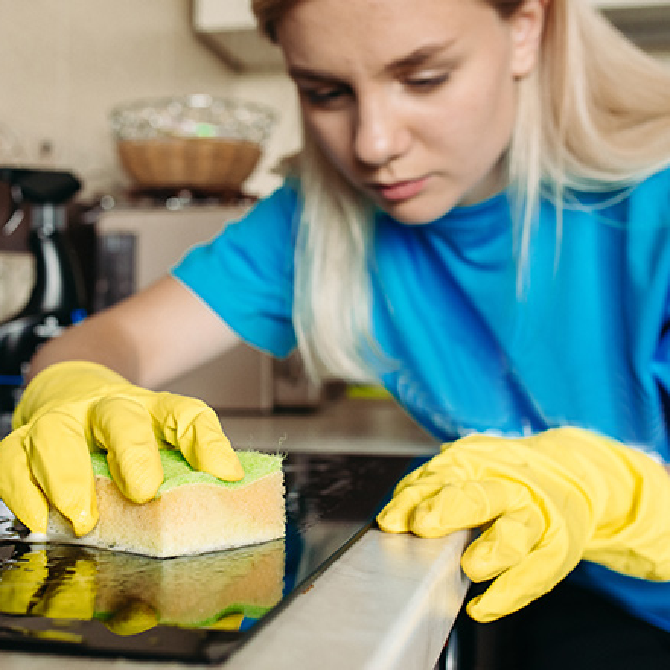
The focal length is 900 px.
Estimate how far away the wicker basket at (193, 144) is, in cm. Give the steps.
Edges: (109, 121), (274, 127)
Real size ≈ 30.9 cm
Size in pixels = √((274 - 109)² + (127 - 121)²) = 165 px
Distance from the camera = focal length × real size / size in pixels = 900 × 30.9 / 165 = 168.5 cm
